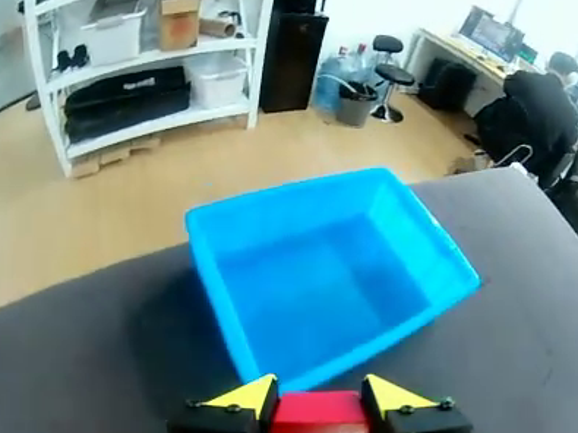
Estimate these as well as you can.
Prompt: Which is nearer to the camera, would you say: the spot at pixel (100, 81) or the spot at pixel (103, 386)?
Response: the spot at pixel (103, 386)

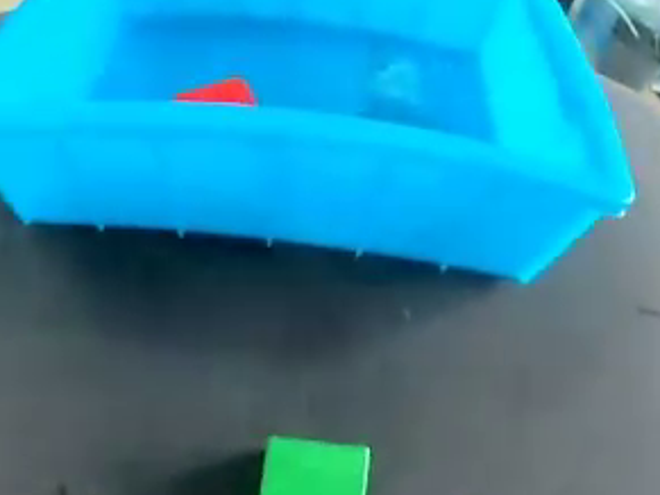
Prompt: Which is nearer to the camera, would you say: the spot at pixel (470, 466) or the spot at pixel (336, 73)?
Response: the spot at pixel (470, 466)

